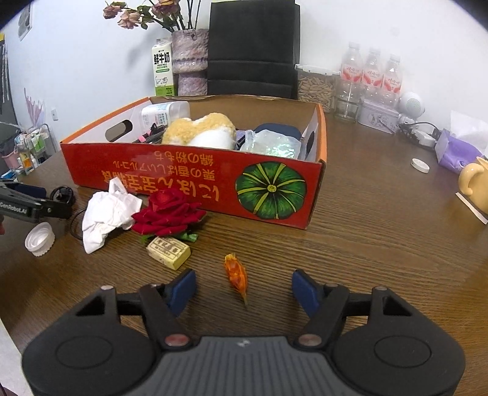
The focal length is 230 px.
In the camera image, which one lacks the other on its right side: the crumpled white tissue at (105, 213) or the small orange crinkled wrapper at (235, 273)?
The small orange crinkled wrapper
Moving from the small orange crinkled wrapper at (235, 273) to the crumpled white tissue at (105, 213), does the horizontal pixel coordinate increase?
No
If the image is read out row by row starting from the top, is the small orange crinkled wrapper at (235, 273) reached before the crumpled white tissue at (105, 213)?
No
